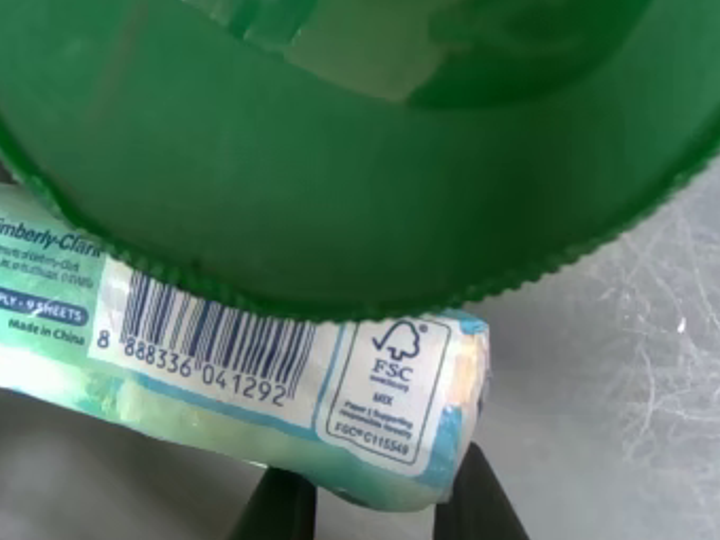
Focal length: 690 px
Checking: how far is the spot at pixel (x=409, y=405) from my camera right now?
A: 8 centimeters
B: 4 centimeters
A
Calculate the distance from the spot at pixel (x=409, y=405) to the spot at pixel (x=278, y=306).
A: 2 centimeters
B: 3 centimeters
B
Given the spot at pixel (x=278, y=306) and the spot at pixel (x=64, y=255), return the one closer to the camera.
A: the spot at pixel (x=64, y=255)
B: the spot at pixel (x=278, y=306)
B
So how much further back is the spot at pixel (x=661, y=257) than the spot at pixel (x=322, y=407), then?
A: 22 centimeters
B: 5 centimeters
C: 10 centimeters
B
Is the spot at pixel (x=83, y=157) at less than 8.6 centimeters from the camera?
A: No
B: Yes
B
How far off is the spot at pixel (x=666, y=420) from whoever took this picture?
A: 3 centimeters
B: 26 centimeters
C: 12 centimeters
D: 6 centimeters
C
